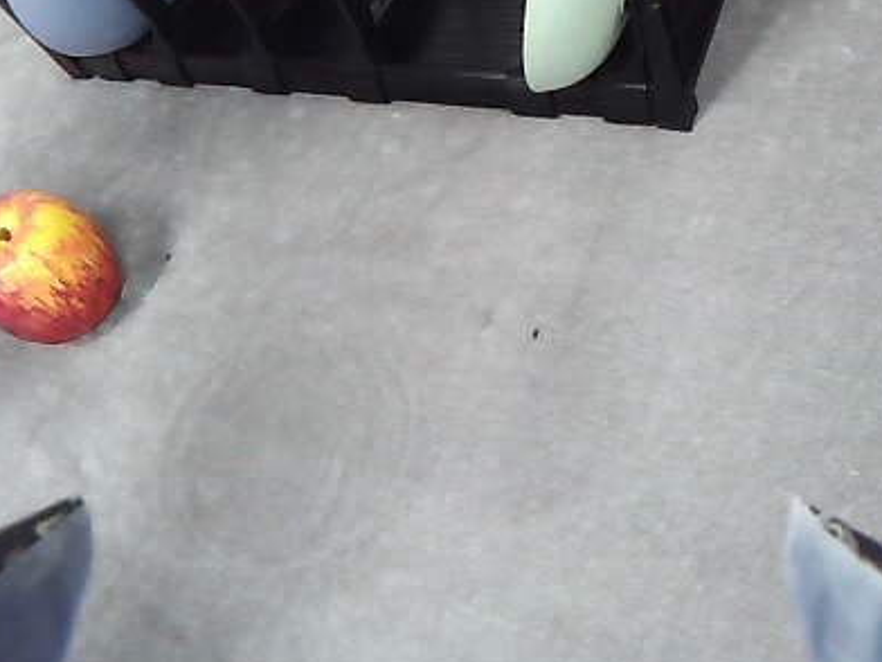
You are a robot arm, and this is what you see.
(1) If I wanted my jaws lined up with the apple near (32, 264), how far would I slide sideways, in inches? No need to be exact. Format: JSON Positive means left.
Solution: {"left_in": 8}
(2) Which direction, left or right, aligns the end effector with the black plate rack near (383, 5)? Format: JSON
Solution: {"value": "left"}
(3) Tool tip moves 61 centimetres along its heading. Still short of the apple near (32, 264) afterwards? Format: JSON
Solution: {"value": false}
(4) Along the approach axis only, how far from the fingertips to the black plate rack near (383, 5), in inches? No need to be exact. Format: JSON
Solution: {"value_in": 17}
